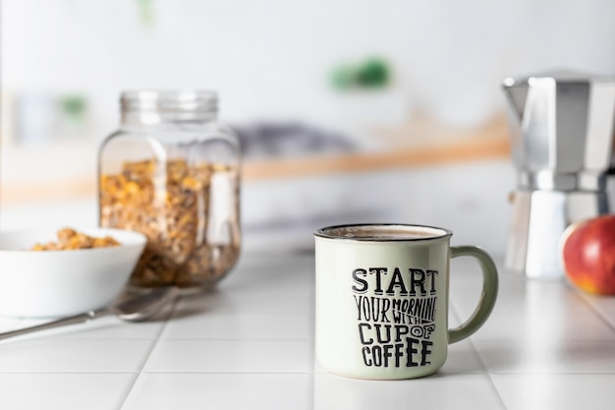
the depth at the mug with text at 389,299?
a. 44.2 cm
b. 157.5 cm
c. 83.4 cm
c. 83.4 cm
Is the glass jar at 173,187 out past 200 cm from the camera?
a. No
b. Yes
a. No
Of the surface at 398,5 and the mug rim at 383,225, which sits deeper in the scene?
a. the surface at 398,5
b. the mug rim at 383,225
a. the surface at 398,5
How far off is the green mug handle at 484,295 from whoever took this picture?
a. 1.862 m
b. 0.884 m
b. 0.884 m
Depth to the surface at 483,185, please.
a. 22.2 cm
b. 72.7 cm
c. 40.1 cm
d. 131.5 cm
d. 131.5 cm
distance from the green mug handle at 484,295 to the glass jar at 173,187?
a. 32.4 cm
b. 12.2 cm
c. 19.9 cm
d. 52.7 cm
a. 32.4 cm
